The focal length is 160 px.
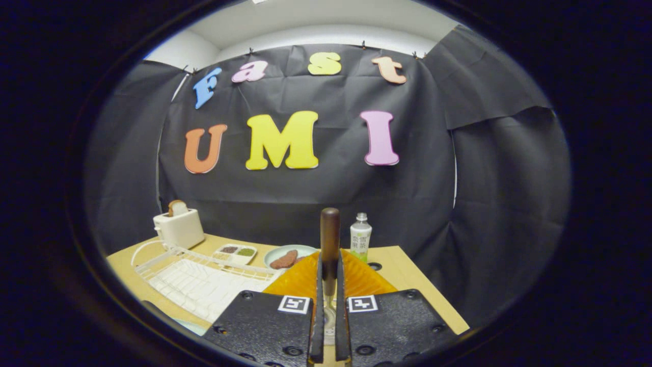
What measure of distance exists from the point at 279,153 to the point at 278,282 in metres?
0.698

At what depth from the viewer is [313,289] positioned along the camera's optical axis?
0.251 feet

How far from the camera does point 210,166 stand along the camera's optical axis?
2.237ft

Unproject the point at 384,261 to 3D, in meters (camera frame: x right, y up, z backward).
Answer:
(0.190, -0.298, -0.504)

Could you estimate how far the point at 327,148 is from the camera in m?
0.707

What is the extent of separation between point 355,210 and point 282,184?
34.8 cm

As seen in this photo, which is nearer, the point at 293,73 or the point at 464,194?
the point at 464,194

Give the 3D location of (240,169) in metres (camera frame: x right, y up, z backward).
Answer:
(-0.429, 0.099, -0.697)

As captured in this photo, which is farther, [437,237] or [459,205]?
[437,237]

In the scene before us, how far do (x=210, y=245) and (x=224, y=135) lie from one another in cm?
62.1

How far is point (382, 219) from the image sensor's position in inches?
28.41

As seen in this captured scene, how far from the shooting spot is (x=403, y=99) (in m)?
0.677

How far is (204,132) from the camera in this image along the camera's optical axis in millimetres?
666

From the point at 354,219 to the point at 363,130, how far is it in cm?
46.5

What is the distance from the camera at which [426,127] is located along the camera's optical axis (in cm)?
69.8

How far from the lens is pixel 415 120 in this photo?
27.47 inches

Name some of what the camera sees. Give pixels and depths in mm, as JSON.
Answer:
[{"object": "wooden bench", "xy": [407, 278], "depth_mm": 379}]
